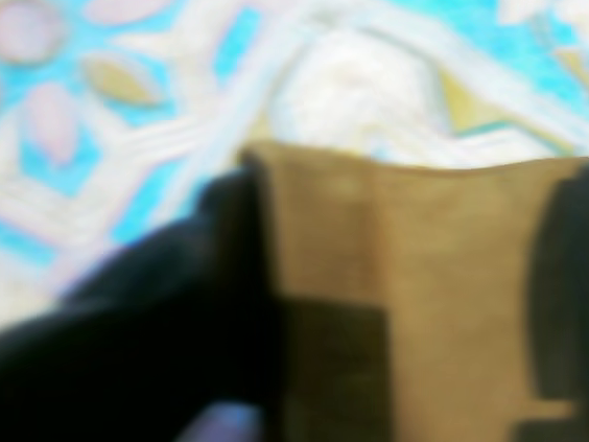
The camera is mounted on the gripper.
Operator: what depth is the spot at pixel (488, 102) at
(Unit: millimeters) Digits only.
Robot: 124
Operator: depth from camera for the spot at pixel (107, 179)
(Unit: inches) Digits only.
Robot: 5.1
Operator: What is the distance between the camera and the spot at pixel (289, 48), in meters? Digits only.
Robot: 0.130
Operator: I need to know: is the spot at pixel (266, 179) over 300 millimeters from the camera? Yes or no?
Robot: no
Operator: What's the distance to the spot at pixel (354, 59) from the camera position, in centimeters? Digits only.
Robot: 12.8
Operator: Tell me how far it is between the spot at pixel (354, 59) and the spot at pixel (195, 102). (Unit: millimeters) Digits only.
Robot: 35
